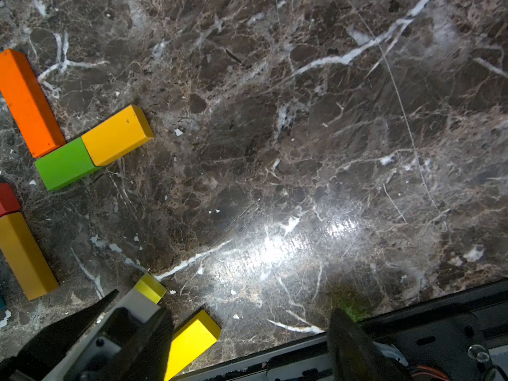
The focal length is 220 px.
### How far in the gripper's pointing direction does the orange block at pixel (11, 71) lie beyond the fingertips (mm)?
163

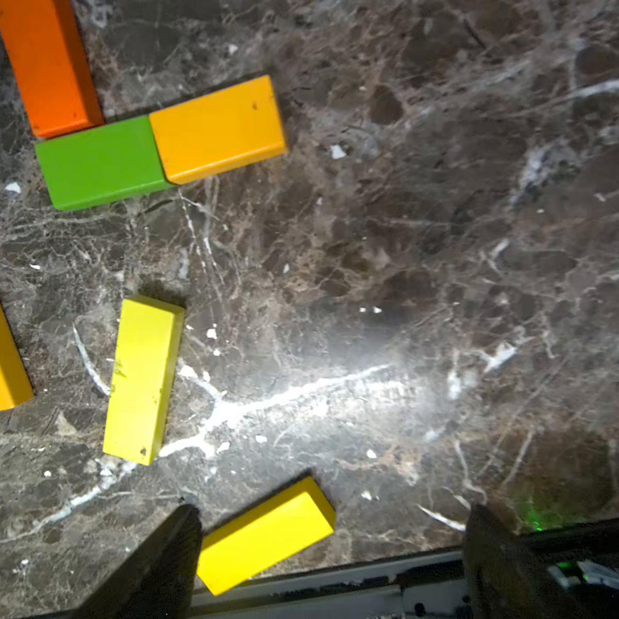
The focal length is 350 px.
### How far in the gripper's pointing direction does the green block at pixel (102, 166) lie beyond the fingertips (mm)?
120

